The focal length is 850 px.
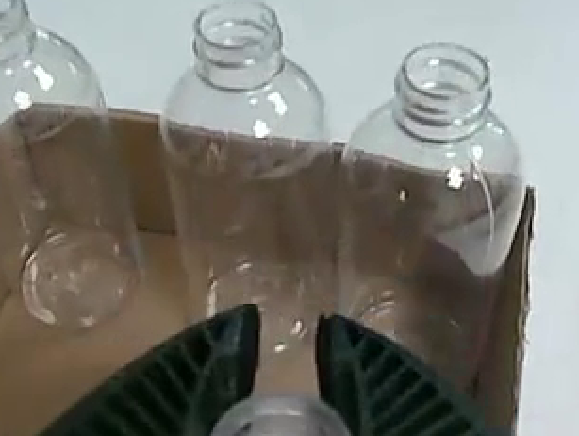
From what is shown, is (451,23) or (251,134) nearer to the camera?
(251,134)

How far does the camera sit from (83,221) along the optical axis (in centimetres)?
22.5

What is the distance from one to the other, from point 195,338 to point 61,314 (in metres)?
0.138

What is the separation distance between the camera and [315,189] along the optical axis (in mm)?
211

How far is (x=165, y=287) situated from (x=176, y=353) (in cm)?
14.2

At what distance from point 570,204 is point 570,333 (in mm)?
56

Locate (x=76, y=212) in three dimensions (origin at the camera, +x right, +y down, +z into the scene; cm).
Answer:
(-5.5, -0.1, 22.1)

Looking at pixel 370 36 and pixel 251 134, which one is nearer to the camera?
pixel 251 134

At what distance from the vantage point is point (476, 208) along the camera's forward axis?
18.8 cm

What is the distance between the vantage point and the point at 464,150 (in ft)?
0.593

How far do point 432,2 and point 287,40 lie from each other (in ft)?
0.277

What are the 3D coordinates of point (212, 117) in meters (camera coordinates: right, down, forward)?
(-0.017, -0.022, 0.190)

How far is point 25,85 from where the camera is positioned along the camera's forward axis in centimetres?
19.1

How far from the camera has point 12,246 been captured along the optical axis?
0.233 metres

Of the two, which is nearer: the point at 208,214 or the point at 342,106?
the point at 208,214

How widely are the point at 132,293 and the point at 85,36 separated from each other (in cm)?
13.9

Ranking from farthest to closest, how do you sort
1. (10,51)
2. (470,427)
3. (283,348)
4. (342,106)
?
(342,106) → (283,348) → (10,51) → (470,427)

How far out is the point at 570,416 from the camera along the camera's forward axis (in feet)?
0.830

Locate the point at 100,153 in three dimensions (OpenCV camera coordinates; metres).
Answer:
(-0.048, -0.016, 0.218)

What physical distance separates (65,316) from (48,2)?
0.170 meters

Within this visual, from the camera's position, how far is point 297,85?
0.197 m

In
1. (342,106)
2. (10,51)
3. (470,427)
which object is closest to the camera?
(470,427)

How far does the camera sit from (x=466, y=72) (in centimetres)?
17.5
